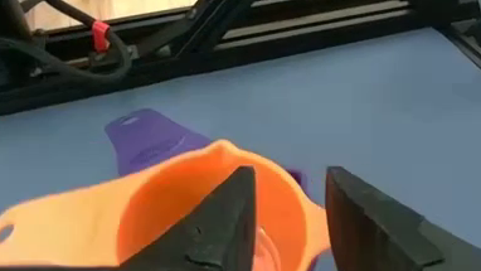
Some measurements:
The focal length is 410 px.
Side of the purple cup at 151,135 with respect to the end effector: left or right?

left

remaining gripper advance to the purple cup at 151,135? (in cm) A rough figure will do.

15 centimetres

